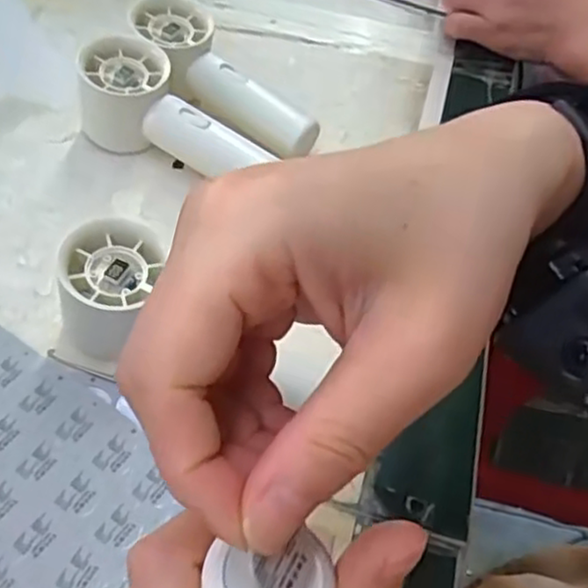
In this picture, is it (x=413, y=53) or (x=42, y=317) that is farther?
(x=413, y=53)

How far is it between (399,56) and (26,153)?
0.965ft

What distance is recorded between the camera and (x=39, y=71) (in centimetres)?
50.1

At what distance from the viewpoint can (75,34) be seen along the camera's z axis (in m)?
0.545

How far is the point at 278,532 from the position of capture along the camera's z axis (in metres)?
0.146

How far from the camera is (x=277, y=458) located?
147mm

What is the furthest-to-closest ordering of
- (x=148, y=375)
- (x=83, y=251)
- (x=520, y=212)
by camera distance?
(x=83, y=251), (x=520, y=212), (x=148, y=375)

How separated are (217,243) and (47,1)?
514 millimetres

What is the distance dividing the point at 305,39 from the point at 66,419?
37.1cm

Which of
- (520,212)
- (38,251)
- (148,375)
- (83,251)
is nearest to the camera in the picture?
(148,375)

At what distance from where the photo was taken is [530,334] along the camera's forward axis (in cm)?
21.2

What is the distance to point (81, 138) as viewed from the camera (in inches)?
18.35

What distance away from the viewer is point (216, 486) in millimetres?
147

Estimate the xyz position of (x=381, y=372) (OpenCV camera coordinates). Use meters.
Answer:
(0.018, 0.016, 0.148)

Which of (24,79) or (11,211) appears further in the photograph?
(24,79)

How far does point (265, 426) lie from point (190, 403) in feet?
0.132

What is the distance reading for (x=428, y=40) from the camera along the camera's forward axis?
0.586m

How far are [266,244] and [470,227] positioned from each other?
0.049 m

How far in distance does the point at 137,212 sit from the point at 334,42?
24.1 centimetres

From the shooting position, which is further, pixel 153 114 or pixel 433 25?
pixel 433 25

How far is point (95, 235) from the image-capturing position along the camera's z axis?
35.4 cm

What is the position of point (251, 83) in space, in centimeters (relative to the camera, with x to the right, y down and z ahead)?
(-2.8, -13.8, 46.9)

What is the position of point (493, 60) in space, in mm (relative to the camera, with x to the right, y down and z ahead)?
(155, -182, 569)
